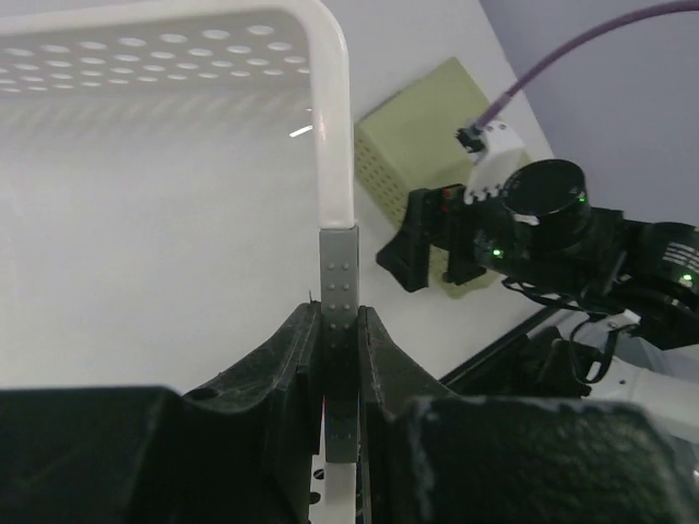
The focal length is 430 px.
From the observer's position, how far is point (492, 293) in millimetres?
650

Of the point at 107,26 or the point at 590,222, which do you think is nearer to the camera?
the point at 107,26

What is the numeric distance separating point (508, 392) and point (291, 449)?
2.016 ft

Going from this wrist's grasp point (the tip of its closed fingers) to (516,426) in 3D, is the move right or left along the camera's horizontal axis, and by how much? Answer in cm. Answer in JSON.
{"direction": "right", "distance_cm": 1.7}

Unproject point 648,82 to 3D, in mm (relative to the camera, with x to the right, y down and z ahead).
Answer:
(432, -270, 620)

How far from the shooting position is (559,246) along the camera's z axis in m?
0.310

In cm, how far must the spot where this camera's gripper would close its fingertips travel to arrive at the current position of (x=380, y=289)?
44.7

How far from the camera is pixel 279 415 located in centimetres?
6.6

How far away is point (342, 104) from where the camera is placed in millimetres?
117

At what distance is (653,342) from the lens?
30.0cm

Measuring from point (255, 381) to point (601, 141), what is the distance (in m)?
0.804

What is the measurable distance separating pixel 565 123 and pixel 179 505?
33.92 inches

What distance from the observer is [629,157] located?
0.689 m

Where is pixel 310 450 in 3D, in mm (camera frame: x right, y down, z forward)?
(-11, 45, 105)

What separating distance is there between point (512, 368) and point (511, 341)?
40 mm

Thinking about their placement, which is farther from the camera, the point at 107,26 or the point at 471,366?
the point at 471,366

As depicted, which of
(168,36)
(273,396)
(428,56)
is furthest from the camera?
(428,56)

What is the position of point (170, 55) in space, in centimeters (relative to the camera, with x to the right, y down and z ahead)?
(-6.6, -7.7, 15.4)

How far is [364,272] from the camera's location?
58.9 centimetres

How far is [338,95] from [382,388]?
80 mm

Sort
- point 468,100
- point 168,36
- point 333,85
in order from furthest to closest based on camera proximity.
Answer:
1. point 468,100
2. point 168,36
3. point 333,85

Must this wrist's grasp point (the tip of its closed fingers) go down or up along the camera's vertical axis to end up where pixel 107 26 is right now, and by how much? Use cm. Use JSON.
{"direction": "up", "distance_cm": 9.2}

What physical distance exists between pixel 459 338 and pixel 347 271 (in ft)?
1.746

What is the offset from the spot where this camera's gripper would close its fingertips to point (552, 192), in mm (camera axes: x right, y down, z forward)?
(143, -68, 148)

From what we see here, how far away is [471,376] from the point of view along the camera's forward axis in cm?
61.4

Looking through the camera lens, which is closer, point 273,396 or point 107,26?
point 273,396

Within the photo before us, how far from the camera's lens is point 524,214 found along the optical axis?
11.87 inches
